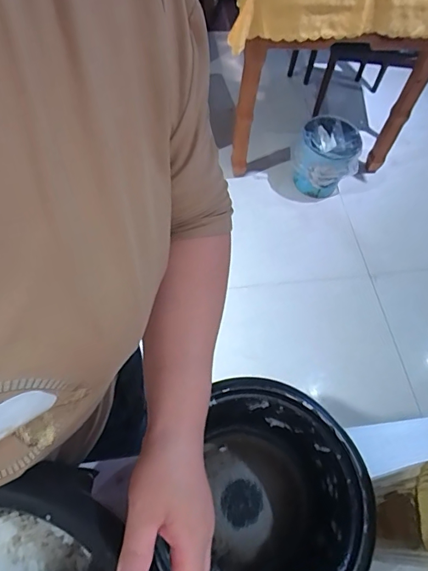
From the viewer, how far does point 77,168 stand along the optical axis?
0.684 ft

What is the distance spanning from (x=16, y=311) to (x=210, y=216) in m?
0.20

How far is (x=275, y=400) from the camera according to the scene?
0.49 metres

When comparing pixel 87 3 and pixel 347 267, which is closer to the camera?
pixel 87 3

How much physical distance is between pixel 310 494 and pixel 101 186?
0.47 metres

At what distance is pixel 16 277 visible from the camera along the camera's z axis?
206mm

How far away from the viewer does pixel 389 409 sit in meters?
1.45

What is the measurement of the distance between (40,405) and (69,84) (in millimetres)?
169

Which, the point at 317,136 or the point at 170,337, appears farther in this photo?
the point at 317,136

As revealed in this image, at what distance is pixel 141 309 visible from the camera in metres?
0.27

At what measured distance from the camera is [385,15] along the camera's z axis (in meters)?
1.20

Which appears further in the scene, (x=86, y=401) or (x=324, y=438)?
(x=324, y=438)

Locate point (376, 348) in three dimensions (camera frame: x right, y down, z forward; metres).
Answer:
(0.570, 0.221, 1.519)

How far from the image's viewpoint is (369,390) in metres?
1.51

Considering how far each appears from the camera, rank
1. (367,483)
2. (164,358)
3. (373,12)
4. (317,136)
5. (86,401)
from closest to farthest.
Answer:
(86,401) < (164,358) < (367,483) < (373,12) < (317,136)

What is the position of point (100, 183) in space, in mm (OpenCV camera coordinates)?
(-58, -52, 220)

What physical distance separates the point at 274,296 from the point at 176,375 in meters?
1.42

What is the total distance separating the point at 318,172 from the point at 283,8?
544 millimetres

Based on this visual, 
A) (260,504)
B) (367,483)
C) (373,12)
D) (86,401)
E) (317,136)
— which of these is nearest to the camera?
(86,401)

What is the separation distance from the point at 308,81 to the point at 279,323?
1150mm

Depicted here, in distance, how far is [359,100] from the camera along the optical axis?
2.04 metres

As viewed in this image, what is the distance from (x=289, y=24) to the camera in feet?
4.03

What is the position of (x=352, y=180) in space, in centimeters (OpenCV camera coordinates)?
(57.4, -43.6, 179.1)
